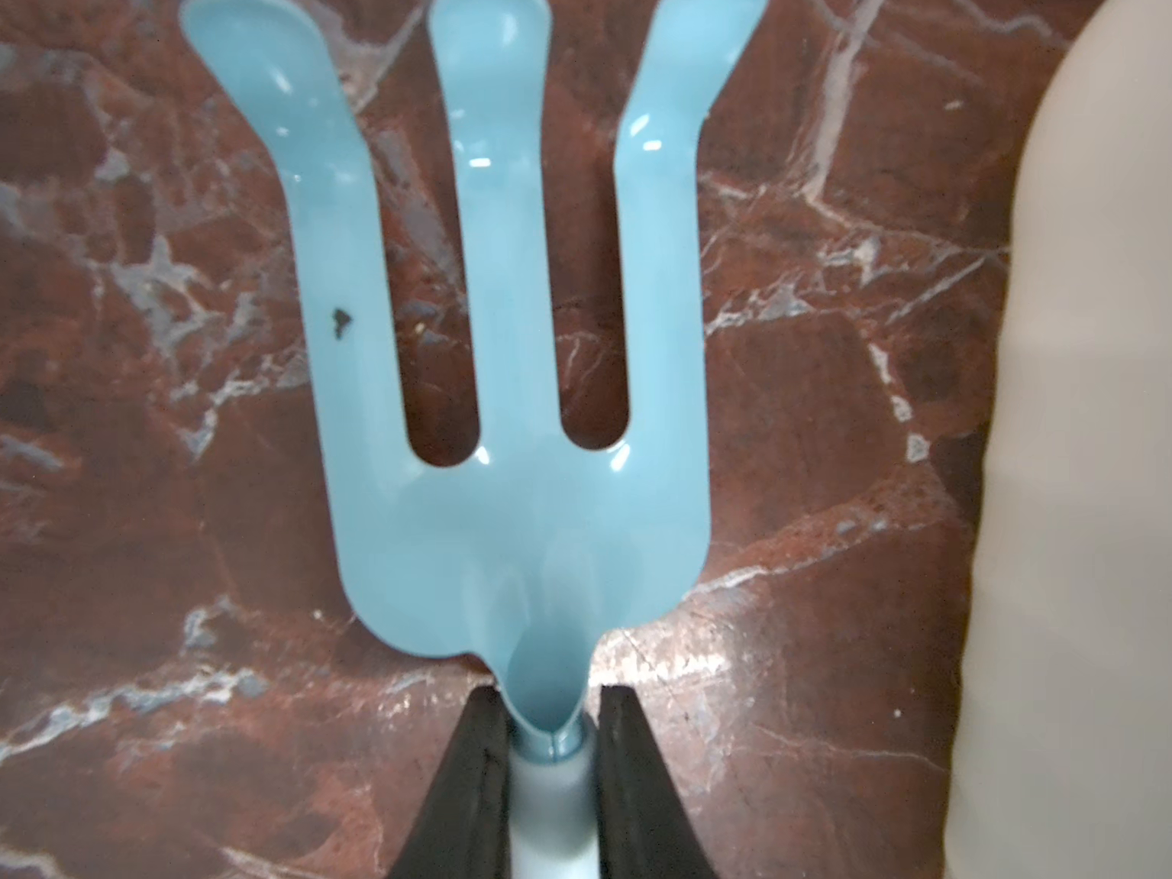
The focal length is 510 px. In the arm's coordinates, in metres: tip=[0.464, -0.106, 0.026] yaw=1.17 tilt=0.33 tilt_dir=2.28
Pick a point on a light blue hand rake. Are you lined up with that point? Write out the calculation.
Light blue hand rake: at (544, 544)
Going straight down, the gripper lands at: (555, 713)
Gap right in the picture ≈ -0.001 m
Gap up in the picture ≈ 0.031 m
Picture right, in the arm's axes = (cos(yaw), sin(yaw)) = (cos(1.17), sin(1.17)) = (0.390, 0.921)
Picture up, in the arm's axes = (-sin(yaw), cos(yaw)) = (-0.921, 0.390)
Move = gap right · picture right + gap up · picture up = -0.001 · (0.390, 0.921) + 0.031 · (-0.921, 0.390) = (-0.029, 0.011) m
Goal = tip + move = (0.464, -0.106) + (-0.029, 0.011) = (0.435, -0.095) m
Distance to move = √((-0.029)² + 0.011²) = 0.031 m
Lined up (within 0.02 m)? 0.031 ≥ 0.02, so no
